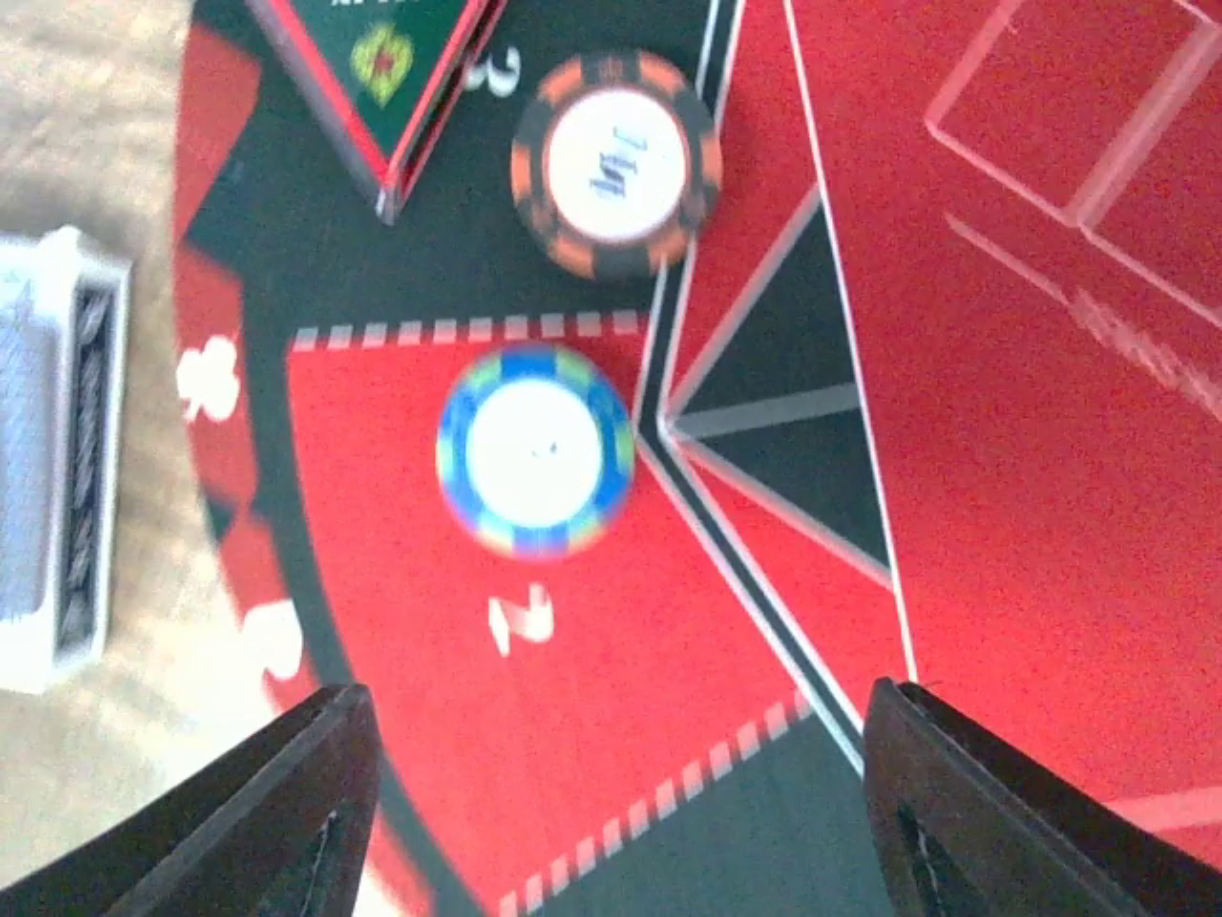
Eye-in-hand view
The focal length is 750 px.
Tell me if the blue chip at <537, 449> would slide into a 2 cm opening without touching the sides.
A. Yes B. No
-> B.
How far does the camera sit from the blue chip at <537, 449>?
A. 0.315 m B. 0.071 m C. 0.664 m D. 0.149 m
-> D.
